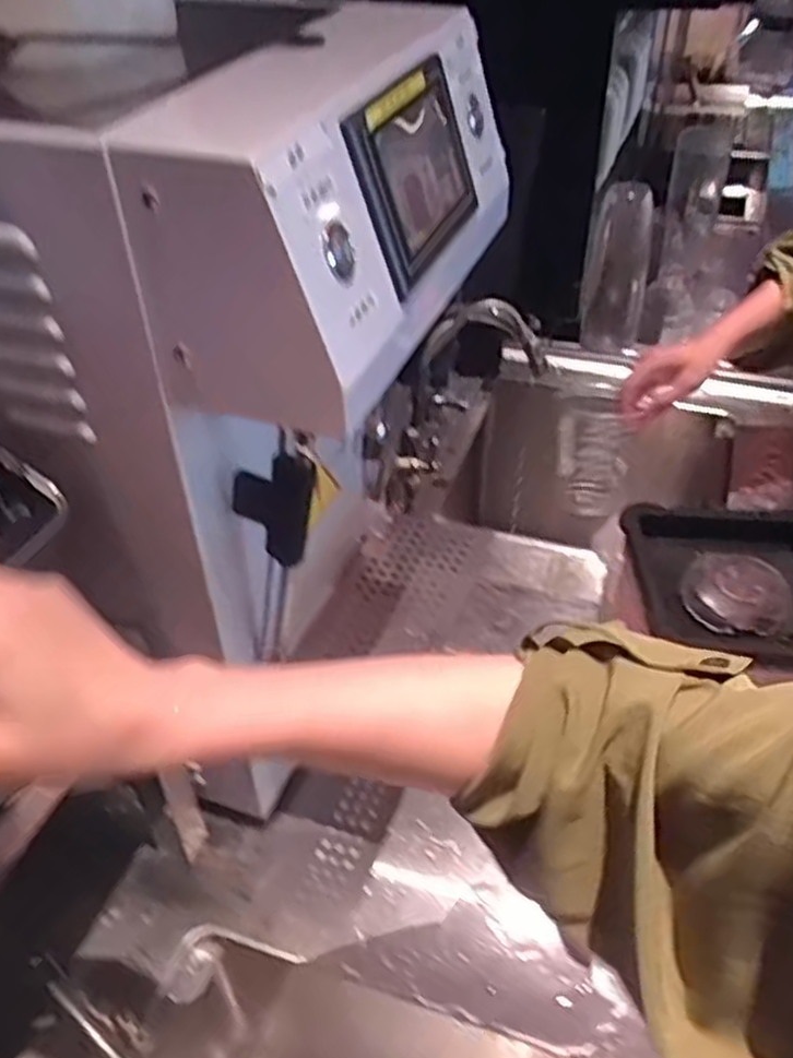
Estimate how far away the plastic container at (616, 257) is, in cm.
125.0
